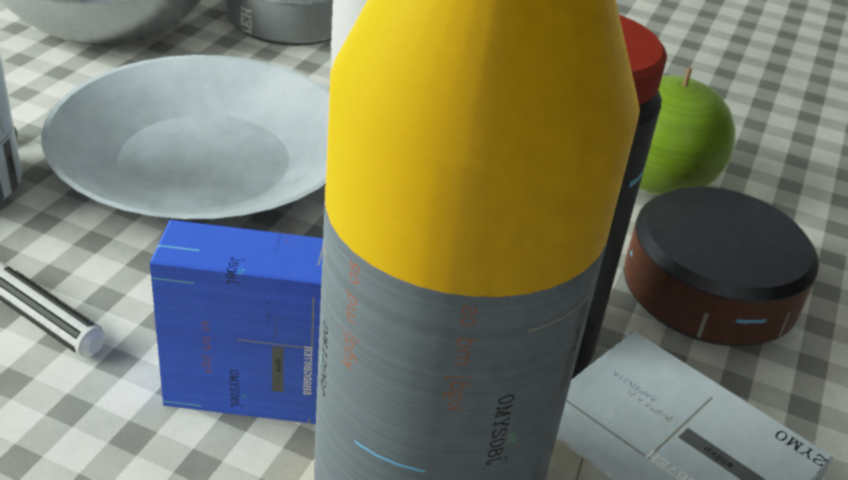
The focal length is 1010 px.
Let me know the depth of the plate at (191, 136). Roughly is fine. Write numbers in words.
Five hundred forty-eight millimetres
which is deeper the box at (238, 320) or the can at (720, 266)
The can
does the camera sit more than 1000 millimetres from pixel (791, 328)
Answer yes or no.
No
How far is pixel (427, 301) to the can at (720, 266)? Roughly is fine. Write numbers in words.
Two hundred forty-five millimetres
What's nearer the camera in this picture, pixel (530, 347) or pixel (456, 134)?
Pixel (456, 134)
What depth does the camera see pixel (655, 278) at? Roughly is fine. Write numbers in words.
Four hundred fifty-six millimetres
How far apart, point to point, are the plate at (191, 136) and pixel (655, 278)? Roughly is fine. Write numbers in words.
Two hundred sixty millimetres
